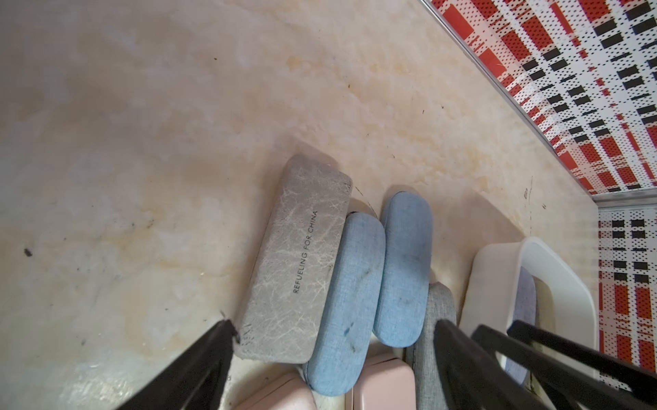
Q1. How far forward, along the gripper's axis, is the flat grey case near x=294, y=270 from the tips of the jaws? Reply in plain English.
A1. Counting only the direction the gripper points, the flat grey case near x=294, y=270 is ahead of the jaw tips by 8.3cm.

Q2. Sideways adjustment for the flat grey case near x=294, y=270? Reply in plain English.
A2. Measured left/right from the fingertips, the flat grey case near x=294, y=270 sits 2.9cm left.

